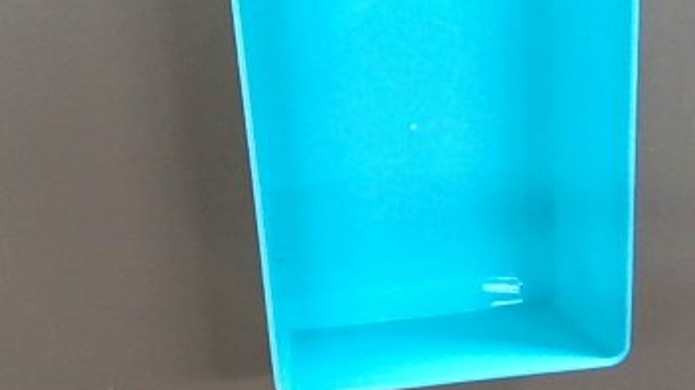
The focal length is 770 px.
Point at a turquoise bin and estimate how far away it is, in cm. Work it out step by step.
Position in the image: (436, 18)
Edges: (250, 148), (634, 105)
Span in the image = sqrt((634 - 250)^2 + (148 - 105)^2) = 386 px
Physical span: about 25.8 cm
Depth = focal length * physical span / span in the image = 770 * 25.8 / 386 = 51.5 cm
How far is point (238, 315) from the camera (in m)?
0.605
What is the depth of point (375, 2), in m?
0.546
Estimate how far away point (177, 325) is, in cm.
60.6
